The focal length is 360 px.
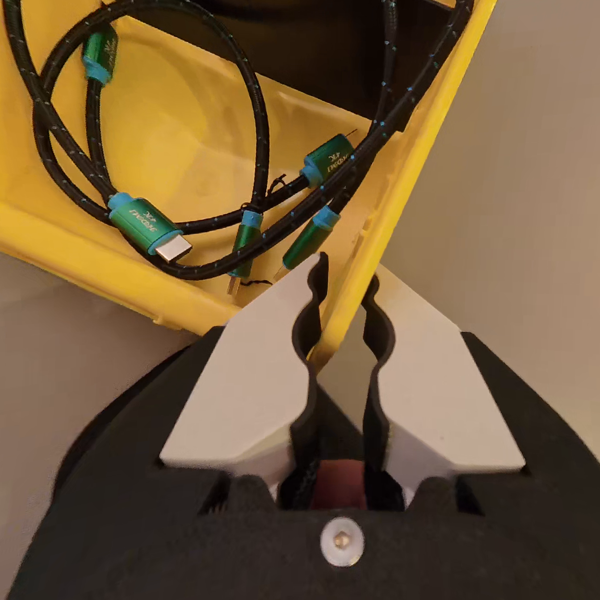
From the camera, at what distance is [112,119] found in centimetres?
22.1

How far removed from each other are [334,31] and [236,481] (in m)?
0.185

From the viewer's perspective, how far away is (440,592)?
0.143 feet

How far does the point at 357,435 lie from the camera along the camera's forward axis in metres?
0.177

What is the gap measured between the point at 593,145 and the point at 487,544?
26.4 cm

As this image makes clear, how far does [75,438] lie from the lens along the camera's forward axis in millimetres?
176

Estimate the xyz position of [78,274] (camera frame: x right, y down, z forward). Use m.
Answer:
(-0.083, -0.010, 0.150)

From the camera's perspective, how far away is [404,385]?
0.076 m

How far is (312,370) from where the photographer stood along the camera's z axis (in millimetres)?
110

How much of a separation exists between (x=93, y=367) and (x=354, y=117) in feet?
0.644

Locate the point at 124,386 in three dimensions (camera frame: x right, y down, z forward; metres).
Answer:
(-0.085, 0.043, 0.193)

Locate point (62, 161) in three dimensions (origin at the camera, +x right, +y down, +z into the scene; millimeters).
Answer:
(-127, -76, 214)

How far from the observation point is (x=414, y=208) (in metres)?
0.205

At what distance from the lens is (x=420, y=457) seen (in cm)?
6.4

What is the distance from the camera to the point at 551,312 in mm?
188
